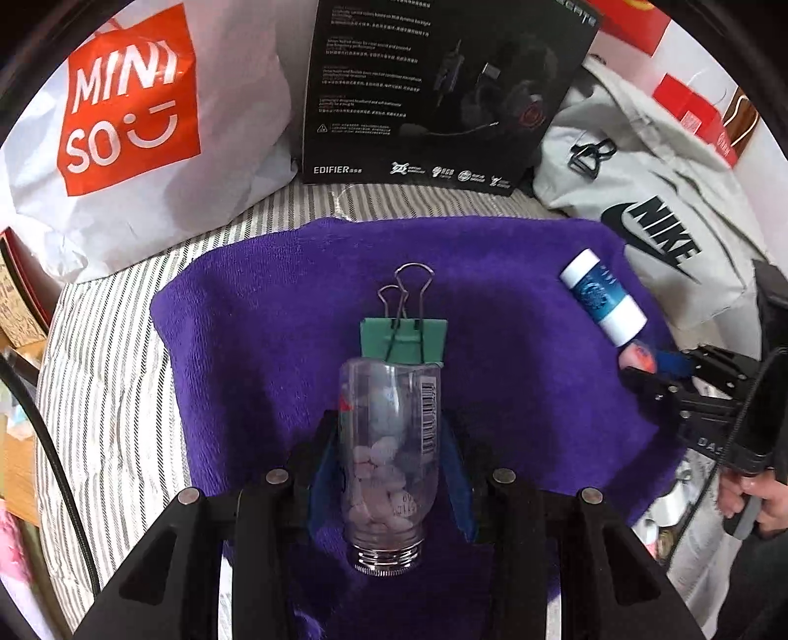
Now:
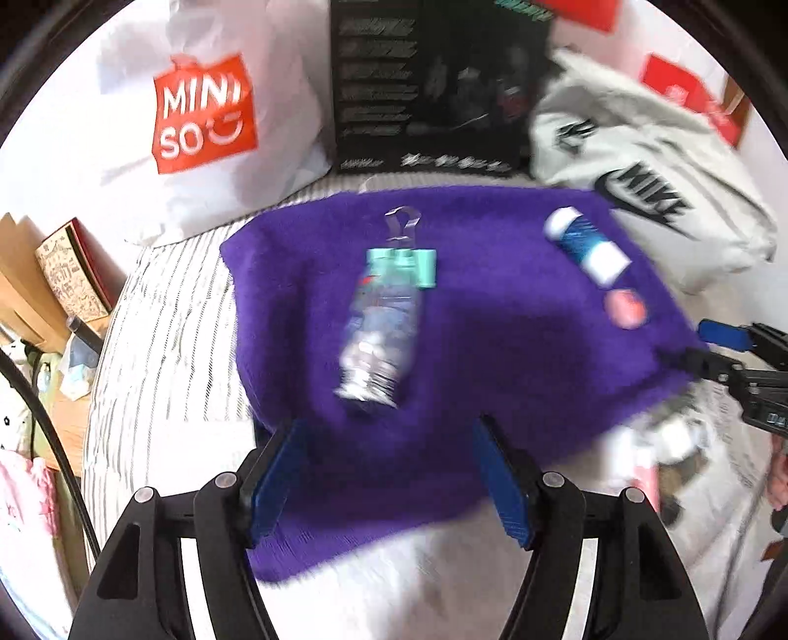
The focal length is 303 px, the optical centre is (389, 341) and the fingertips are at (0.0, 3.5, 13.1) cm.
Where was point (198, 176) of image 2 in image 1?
[119, 196]
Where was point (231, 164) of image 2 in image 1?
[164, 176]
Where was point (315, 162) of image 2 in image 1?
[277, 168]
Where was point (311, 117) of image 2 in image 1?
[276, 110]
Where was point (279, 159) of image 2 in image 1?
[230, 166]
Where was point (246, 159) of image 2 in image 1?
[184, 168]
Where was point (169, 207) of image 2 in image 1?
[86, 238]
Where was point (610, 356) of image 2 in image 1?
[619, 425]
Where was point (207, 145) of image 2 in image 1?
[125, 153]
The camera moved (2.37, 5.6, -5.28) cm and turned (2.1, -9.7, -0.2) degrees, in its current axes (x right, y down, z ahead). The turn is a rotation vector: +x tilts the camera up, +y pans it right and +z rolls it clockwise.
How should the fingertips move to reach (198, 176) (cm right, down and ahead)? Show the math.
Same point in image 1: (119, 196)
Lens distortion: too large to triangulate
Estimated depth ≈ 17.6 cm
Right of the camera ≈ -14.9 cm
Down from the camera ≈ -12.9 cm
Offset = (right, down, depth) − fingertips = (-14.9, -12.9, 17.6) − (0.0, 3.5, 13.1) = (-14.9, -16.4, 4.5) cm
Between the fingers? no
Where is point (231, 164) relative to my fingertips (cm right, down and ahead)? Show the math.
Same point in image 1: (164, 176)
Lens distortion: too large to triangulate
Estimated depth ≈ 18.0 cm
Right of the camera ≈ -12.1 cm
Down from the camera ≈ -13.6 cm
Offset = (right, down, depth) − fingertips = (-12.1, -13.6, 18.0) − (0.0, 3.5, 13.1) = (-12.1, -17.1, 4.9) cm
Between the fingers? no
